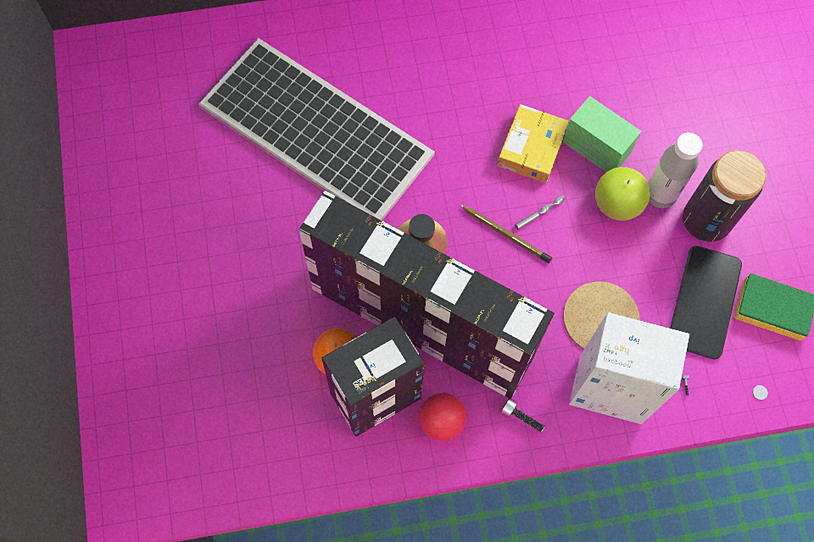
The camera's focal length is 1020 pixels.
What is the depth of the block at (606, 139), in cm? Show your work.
Actual span ≈ 8.9 cm
Opposite edges: (572, 116), (629, 155)
Span in pixels = √((629 - 572)² + (155 - 116)²) = 69 px
Depth = focal length × actual span / span in pixels = 1020 × 8.9 / 69 = 131.6 cm
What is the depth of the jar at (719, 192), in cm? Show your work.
Actual span ≈ 6.5 cm
Opposite edges: (702, 179), (745, 212)
Span in pixels = √((745 - 702)² + (212 - 179)²) = 54 px
Depth = focal length × actual span / span in pixels = 1020 × 6.5 / 54 = 122.8 cm
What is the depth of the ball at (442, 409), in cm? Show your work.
Actual span ≈ 5.4 cm
Opposite edges: (442, 393), (442, 439)
Span in pixels = 439 - 393 = 46 px
Depth = focal length × actual span / span in pixels = 1020 × 5.4 / 46 = 119.7 cm
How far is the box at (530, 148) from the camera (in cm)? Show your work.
Actual span ≈ 9.0 cm
Opposite edges: (521, 174), (543, 113)
Span in pixels = √((543 - 521)² + (174 - 113)²) = 65 px
Depth = focal length × actual span / span in pixels = 1020 × 9.0 / 65 = 141.2 cm
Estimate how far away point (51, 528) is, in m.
1.062
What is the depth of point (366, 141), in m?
1.356
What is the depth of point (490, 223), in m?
1.325
